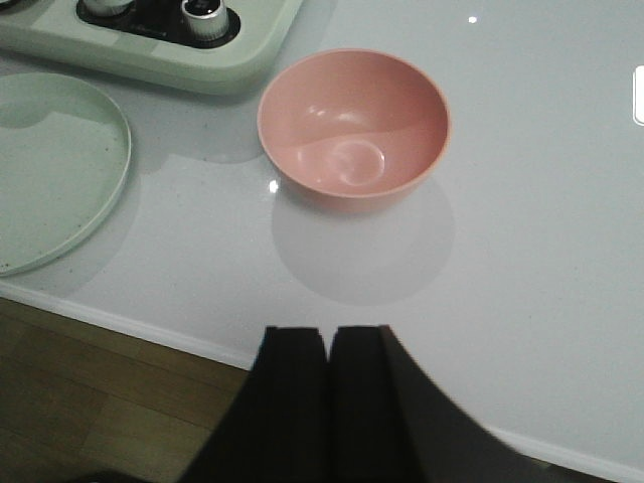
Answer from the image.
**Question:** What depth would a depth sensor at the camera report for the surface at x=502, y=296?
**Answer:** About 13.6 inches

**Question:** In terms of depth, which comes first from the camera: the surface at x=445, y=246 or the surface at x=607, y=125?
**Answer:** The surface at x=445, y=246

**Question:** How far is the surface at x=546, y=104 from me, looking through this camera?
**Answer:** About 17.1 inches

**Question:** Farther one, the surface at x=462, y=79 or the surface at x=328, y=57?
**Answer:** The surface at x=462, y=79

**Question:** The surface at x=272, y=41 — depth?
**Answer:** About 15.3 inches

